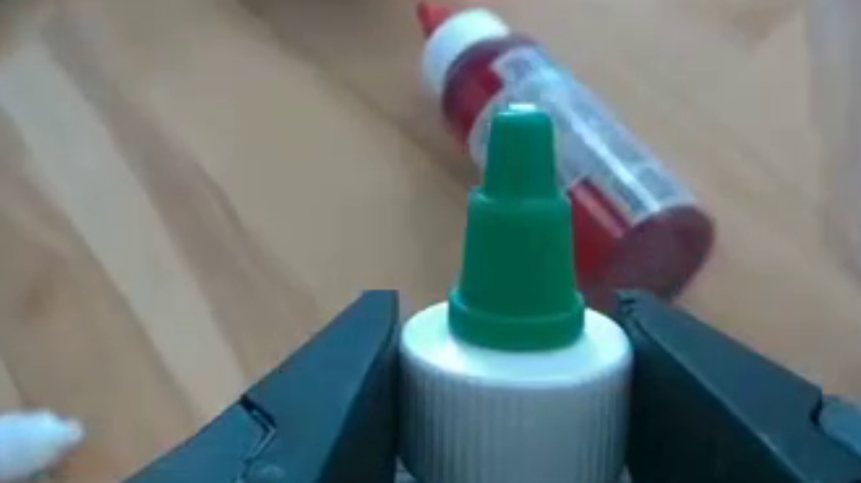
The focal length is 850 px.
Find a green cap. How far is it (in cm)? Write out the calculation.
Location: (517, 309)
Edges: (516, 105), (516, 348)
Span in the image = 348 - 105 = 243 px
Actual span ≈ 2.6 cm
Depth = focal length · actual span / span in the image = 850 · 2.6 / 243 = 9.1 cm
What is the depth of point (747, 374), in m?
0.08
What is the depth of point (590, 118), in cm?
20.5
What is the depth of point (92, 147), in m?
0.31
